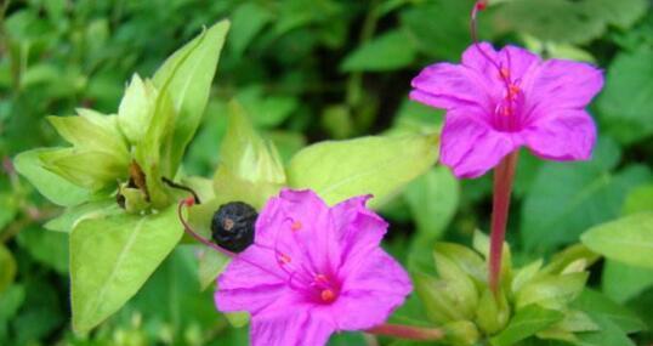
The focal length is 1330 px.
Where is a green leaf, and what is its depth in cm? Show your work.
Position in the image: (189, 84)
Endpoints: (171, 169), (214, 24)
Span in pixels = √((214 − 171)² + (169 − 24)²) = 151 px
True span ≈ 2.4 cm
Distance = focal length × true span / span in pixels = 1330 × 2.4 / 151 = 21.1 cm
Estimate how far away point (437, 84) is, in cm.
19.1
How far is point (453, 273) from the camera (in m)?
0.203
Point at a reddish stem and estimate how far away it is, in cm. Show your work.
Position in the image: (500, 215)
Endpoints: (492, 290), (507, 154)
Span in pixels = √((507 − 492)² + (290 − 154)²) = 137 px
True span ≈ 2.0 cm
Distance = focal length × true span / span in pixels = 1330 × 2.0 / 137 = 19.4 cm
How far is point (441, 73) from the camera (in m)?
0.193
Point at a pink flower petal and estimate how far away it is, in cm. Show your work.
Position in the image: (299, 228)
Endpoints: (266, 205), (339, 256)
Span in pixels = √((339 − 266)² + (256 − 205)²) = 89 px
True span ≈ 1.3 cm
Distance = focal length × true span / span in pixels = 1330 × 1.3 / 89 = 19.4 cm
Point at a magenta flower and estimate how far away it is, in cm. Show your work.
Position in the image: (510, 106)
Endpoints: (410, 96), (585, 106)
Span in pixels = √((585 − 410)² + (106 − 96)²) = 175 px
True span ≈ 2.5 cm
Distance = focal length × true span / span in pixels = 1330 × 2.5 / 175 = 19.0 cm
